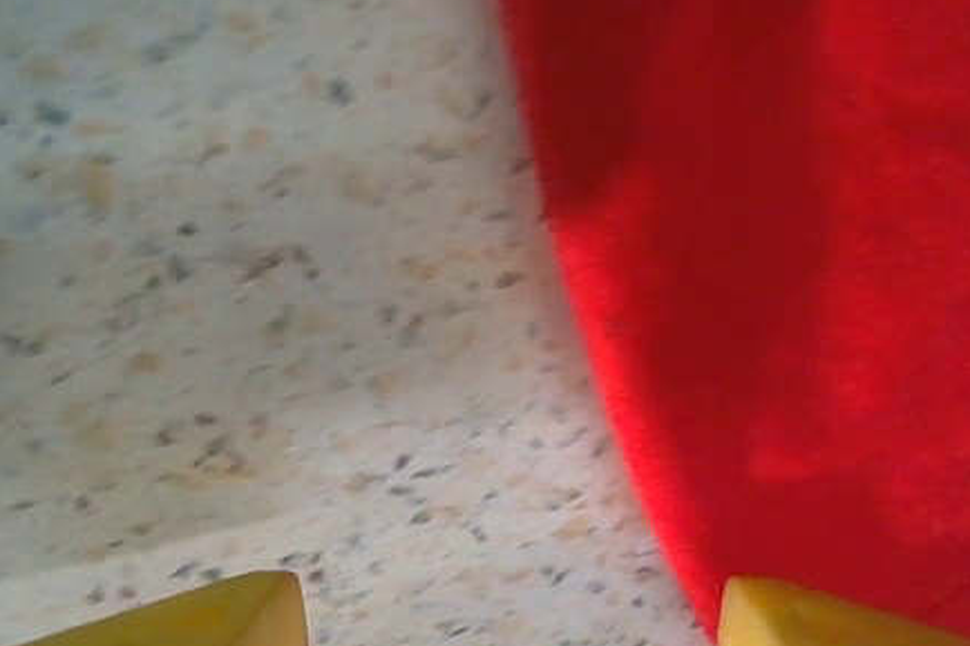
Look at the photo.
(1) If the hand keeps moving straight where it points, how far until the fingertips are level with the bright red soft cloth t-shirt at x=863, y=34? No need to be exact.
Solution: Still 3 cm.
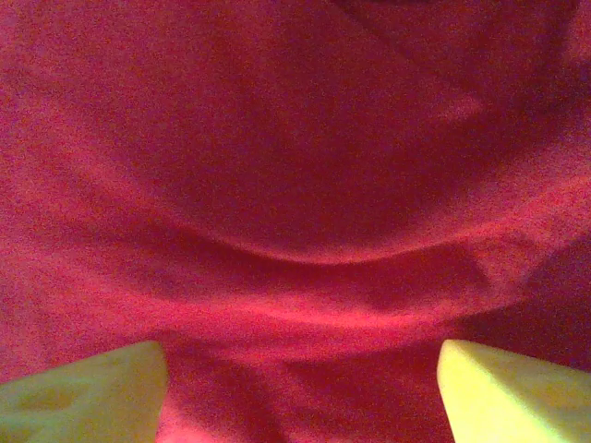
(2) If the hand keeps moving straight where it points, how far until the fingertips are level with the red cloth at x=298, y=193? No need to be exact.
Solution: Still 3 cm.
